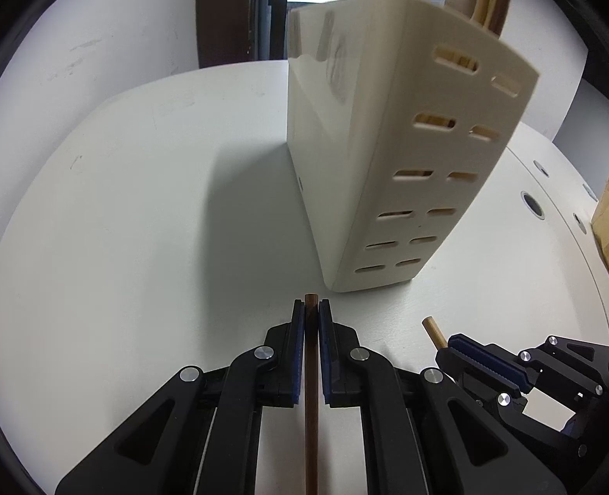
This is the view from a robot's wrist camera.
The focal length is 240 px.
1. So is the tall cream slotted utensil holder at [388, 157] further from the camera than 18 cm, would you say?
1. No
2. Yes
1.
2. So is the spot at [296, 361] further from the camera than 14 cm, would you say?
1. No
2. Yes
1.
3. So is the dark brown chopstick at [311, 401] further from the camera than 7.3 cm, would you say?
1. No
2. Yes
2.
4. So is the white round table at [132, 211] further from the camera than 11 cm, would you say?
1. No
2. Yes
2.
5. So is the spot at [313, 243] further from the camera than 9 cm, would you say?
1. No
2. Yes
2.
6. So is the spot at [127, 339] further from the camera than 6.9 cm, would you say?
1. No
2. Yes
2.
